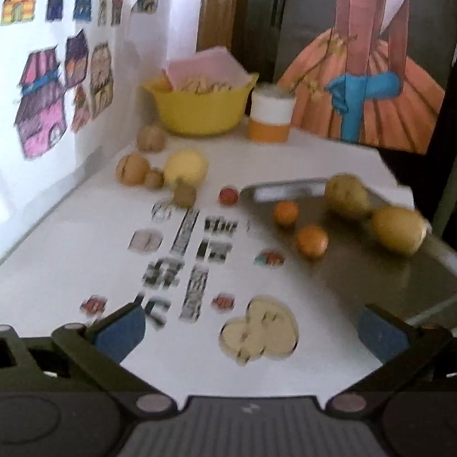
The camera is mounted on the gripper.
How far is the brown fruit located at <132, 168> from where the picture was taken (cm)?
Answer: 40.7 centimeters
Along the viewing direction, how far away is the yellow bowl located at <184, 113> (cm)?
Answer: 54.0 centimeters
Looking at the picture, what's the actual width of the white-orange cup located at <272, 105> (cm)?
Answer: 7.5 centimeters
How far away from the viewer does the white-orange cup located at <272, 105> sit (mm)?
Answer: 563 millimeters
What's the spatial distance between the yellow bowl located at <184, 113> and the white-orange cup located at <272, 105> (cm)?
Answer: 15.3 centimeters
